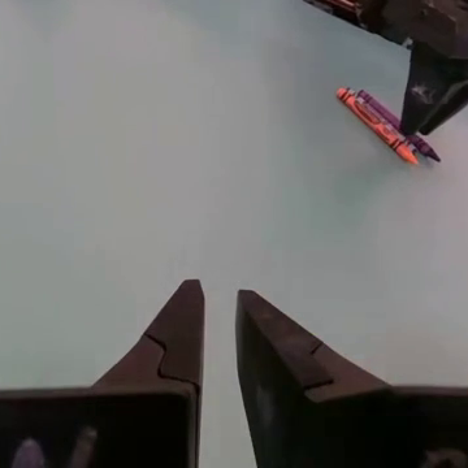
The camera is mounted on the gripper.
The left/right displacement of the orange-red crayon at (376, 122) relative to the tool tip is 0.144 m to the right.
Along the tool axis, the orange-red crayon at (376, 122) sits beyond the tool tip by 0.255 m.
The approach depth from the fingertips to the purple crayon at (433, 156) is about 0.246 m.
With respect to the fingers, the purple crayon at (433, 156) is located on the right.
